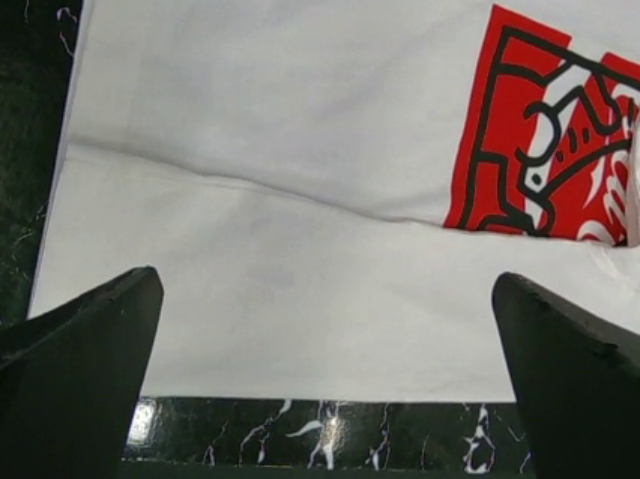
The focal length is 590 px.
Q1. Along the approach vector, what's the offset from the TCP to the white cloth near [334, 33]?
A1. The white cloth near [334, 33] is 19.4cm ahead.

